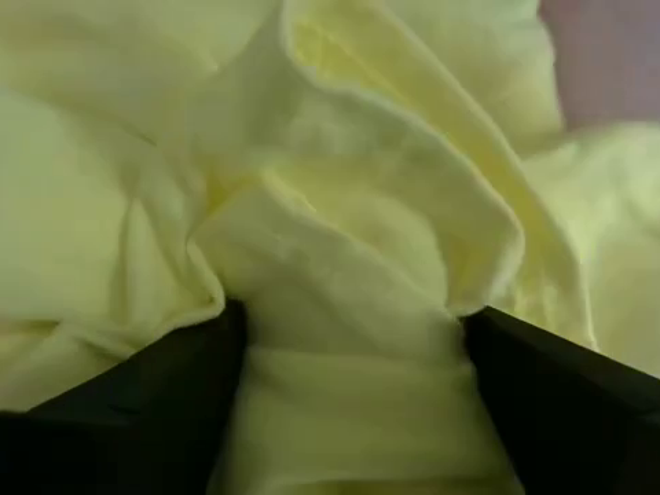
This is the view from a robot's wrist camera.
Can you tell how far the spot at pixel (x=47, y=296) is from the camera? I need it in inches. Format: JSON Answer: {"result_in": 3.7}
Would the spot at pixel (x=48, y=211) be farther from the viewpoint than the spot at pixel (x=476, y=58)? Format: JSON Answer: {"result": false}
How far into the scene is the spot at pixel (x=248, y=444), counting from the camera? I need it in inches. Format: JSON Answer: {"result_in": 3.5}
